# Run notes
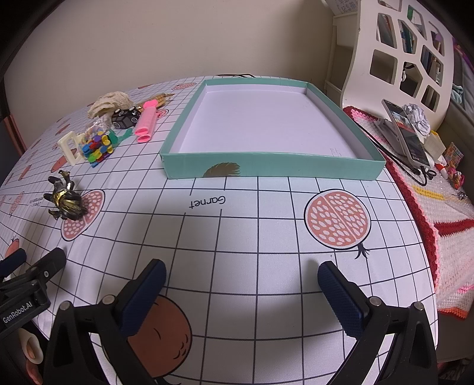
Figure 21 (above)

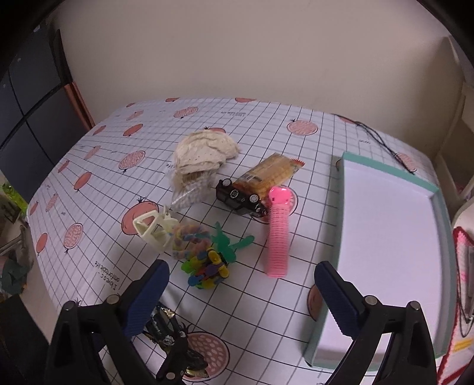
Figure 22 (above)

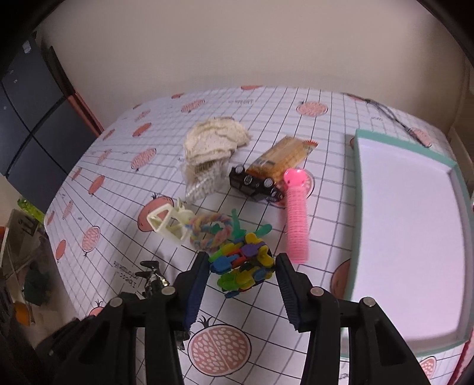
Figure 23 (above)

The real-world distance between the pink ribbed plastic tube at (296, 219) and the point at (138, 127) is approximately 56.8 cm.
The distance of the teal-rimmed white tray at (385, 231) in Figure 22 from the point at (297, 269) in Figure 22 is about 14.1 cm.
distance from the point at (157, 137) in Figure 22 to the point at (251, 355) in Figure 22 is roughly 45.5 cm
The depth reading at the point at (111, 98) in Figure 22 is 77.3 cm.
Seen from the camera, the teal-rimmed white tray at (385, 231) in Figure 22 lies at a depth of 19.0 cm.
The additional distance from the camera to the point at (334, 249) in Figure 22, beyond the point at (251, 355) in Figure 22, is 4.8 cm.
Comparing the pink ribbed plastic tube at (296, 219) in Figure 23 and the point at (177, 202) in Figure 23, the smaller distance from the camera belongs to the pink ribbed plastic tube at (296, 219) in Figure 23.
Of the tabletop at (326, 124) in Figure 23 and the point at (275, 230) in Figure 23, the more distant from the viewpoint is the tabletop at (326, 124) in Figure 23.
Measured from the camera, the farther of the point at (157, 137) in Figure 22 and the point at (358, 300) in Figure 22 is the point at (157, 137) in Figure 22.
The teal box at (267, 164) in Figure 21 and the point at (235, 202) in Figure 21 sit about 4.4 cm from each other.
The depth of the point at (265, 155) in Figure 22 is 29.9 cm.
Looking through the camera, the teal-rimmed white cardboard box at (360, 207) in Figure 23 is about 16.6 cm away.
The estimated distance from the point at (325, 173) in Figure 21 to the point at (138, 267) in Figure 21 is 18.1 cm.
